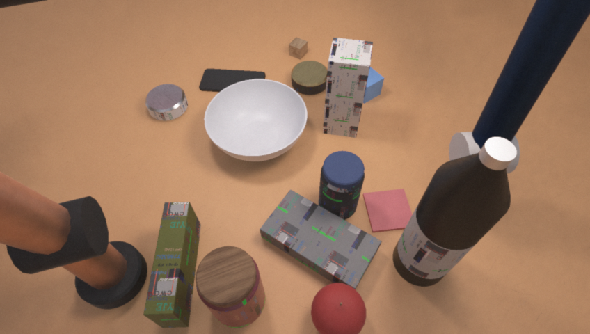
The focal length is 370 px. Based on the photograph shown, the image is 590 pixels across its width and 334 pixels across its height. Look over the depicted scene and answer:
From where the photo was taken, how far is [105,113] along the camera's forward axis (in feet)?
2.711

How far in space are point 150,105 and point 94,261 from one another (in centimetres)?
38.4

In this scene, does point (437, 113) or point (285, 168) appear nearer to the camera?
point (285, 168)

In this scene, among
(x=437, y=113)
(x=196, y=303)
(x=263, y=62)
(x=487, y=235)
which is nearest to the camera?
(x=196, y=303)

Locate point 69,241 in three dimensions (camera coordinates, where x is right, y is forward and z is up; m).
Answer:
(-0.266, 0.443, -0.088)

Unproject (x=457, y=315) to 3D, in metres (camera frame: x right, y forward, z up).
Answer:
(0.251, 0.579, -0.230)

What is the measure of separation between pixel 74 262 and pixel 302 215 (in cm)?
33.8

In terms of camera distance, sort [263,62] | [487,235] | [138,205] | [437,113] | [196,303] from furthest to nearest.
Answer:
[263,62]
[437,113]
[138,205]
[487,235]
[196,303]

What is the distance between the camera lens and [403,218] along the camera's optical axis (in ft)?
2.183

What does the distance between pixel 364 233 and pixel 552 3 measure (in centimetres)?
39.5

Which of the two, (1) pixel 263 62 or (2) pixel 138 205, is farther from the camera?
(1) pixel 263 62

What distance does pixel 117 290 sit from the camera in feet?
1.880

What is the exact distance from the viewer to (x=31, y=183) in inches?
28.59

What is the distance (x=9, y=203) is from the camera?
0.342 meters

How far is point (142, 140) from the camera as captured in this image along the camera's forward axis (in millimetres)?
783

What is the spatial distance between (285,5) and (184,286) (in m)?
0.809

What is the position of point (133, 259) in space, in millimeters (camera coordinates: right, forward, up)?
(-258, 600, -149)

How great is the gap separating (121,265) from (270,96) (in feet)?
1.422

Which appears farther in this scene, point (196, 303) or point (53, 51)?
point (53, 51)

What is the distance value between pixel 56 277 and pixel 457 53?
0.972 metres

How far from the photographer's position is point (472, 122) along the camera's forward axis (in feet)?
2.620

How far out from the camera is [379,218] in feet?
2.185

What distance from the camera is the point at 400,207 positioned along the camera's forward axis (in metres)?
0.679
